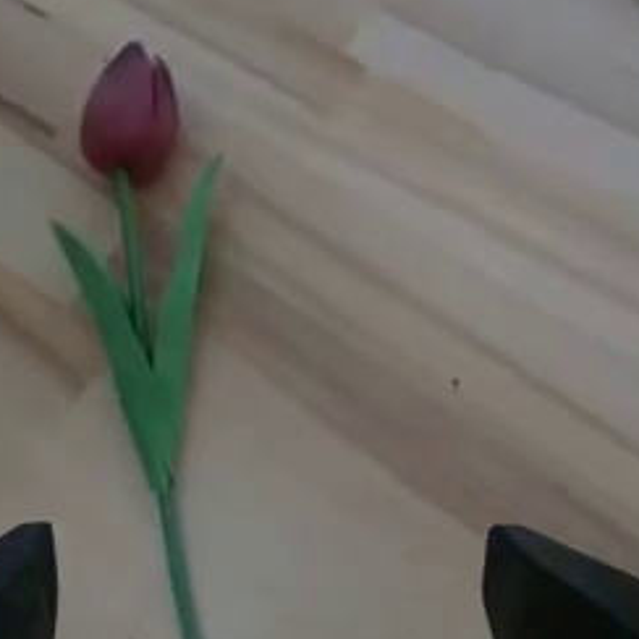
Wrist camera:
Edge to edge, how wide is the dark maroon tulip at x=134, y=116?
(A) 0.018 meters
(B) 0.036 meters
(B) 0.036 meters
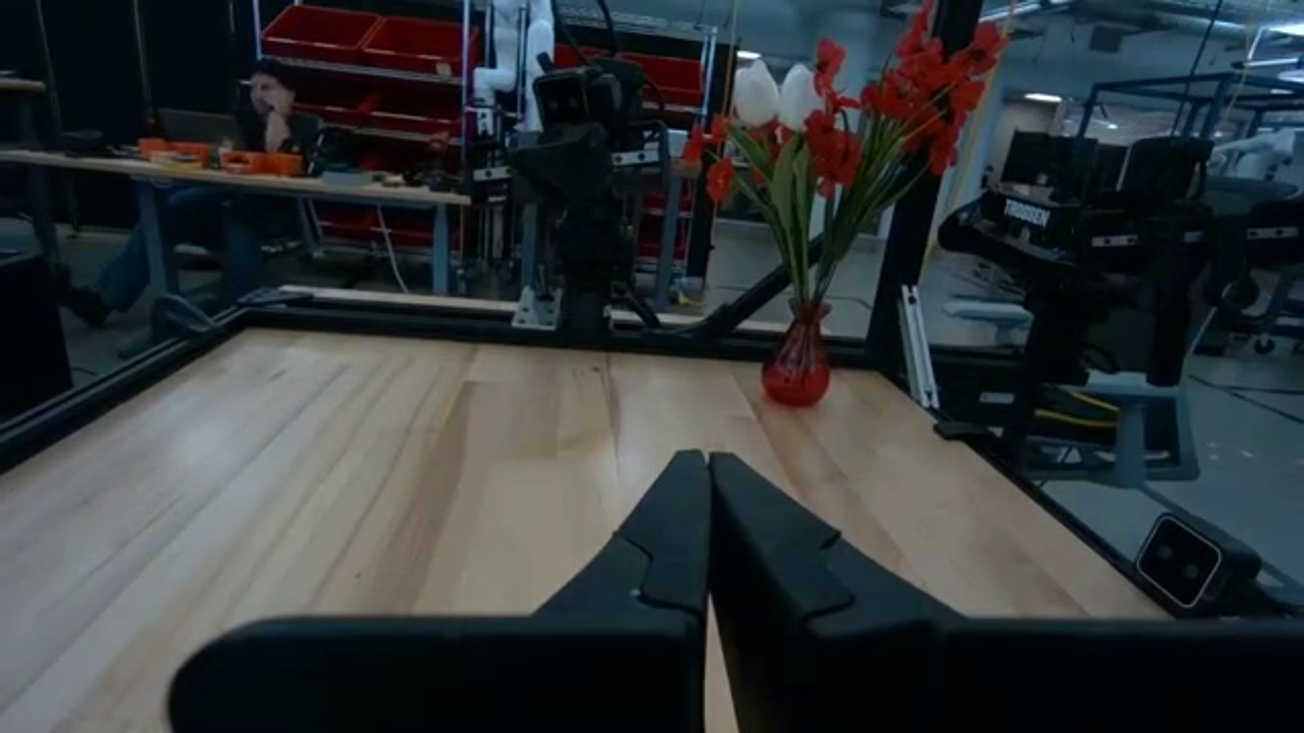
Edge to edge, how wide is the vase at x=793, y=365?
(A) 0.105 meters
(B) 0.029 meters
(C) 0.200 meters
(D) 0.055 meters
(D) 0.055 meters
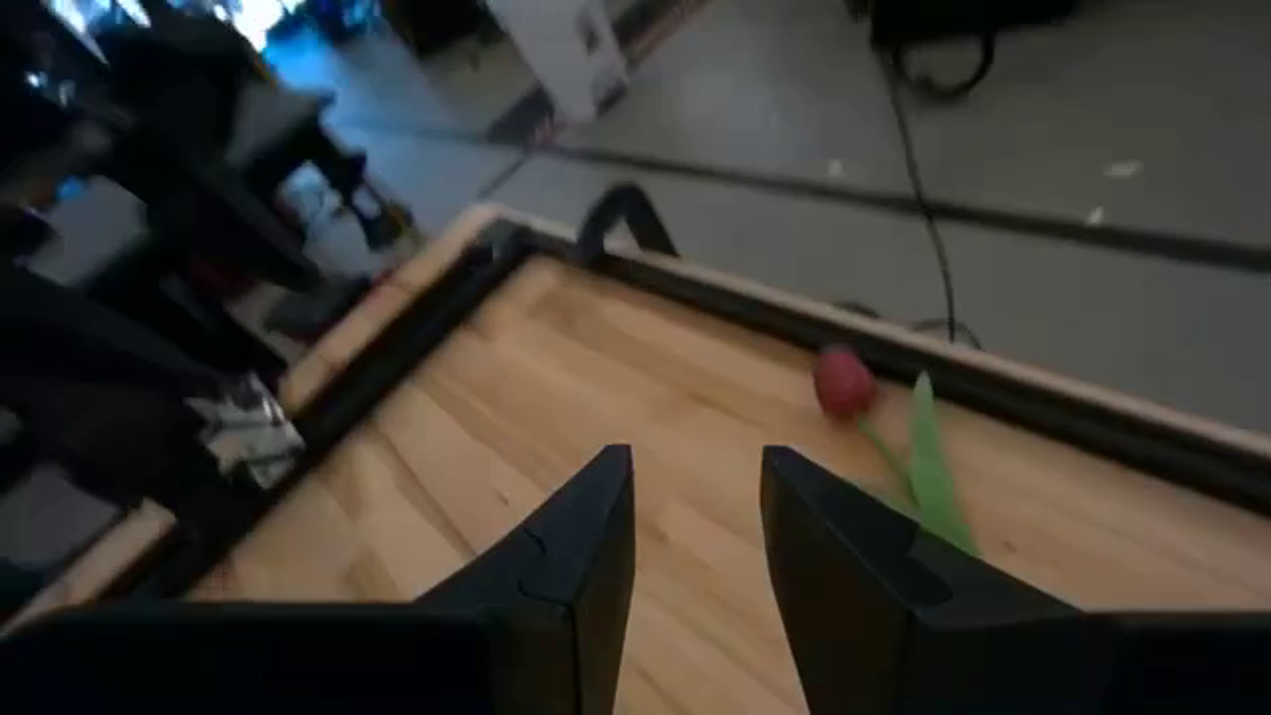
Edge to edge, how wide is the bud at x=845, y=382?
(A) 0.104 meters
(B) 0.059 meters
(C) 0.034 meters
(C) 0.034 meters
